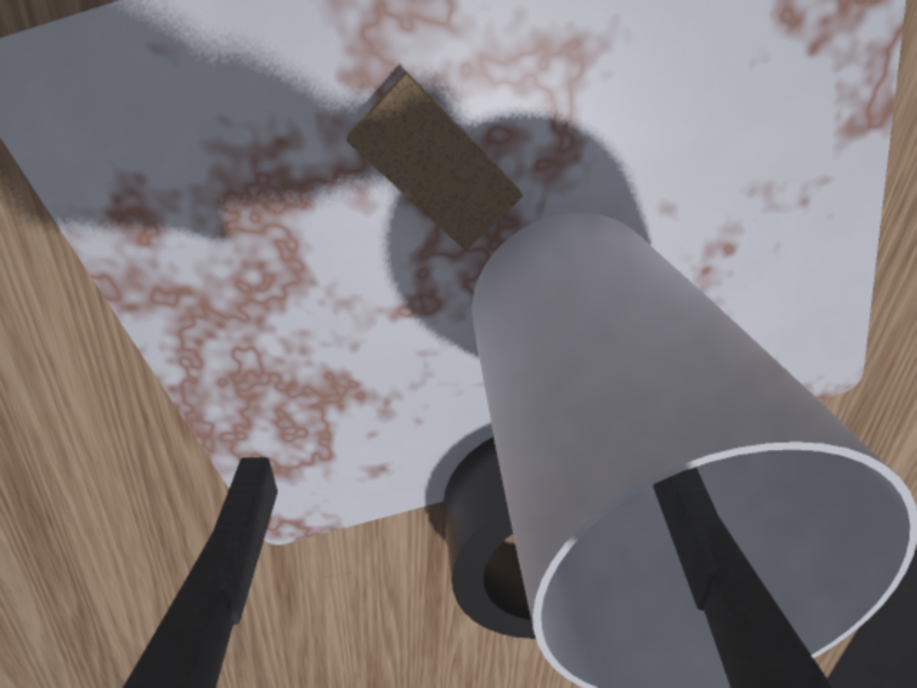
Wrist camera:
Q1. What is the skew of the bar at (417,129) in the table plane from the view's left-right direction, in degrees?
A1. 46

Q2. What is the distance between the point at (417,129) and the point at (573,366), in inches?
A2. 4.3

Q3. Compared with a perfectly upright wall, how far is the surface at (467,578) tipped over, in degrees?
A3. 90

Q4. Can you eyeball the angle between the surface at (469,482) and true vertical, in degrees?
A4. 0

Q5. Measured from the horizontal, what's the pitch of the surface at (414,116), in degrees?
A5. 0

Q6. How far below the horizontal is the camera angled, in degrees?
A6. 58

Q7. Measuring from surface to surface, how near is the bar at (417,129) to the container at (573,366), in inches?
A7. 0.5

